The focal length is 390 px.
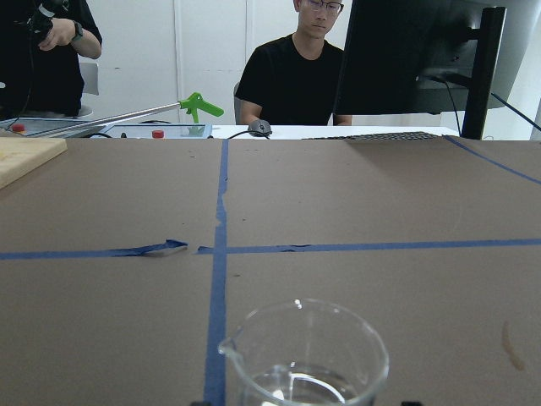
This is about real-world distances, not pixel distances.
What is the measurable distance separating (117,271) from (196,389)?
0.126 m

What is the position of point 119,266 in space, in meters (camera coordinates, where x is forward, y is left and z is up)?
(0.282, 0.110, -0.047)

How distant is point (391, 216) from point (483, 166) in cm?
27.6

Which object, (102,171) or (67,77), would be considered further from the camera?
(67,77)

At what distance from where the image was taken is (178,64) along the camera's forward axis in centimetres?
239.5

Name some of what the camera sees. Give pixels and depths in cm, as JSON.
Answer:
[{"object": "cup", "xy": [305, 359], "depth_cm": 20.0}]

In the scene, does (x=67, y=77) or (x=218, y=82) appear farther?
(x=218, y=82)

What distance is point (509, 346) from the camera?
0.218 metres

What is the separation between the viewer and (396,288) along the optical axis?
0.881ft

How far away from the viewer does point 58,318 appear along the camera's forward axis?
22.7 centimetres

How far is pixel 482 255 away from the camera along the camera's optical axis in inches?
12.55

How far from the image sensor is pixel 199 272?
0.279 meters

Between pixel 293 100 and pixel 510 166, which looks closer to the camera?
pixel 510 166

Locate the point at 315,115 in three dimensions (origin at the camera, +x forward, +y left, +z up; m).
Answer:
(1.638, -0.185, 0.361)

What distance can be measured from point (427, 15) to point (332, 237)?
1.927 ft

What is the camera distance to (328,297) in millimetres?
256

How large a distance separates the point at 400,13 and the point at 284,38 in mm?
997

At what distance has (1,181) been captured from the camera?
41.5 cm
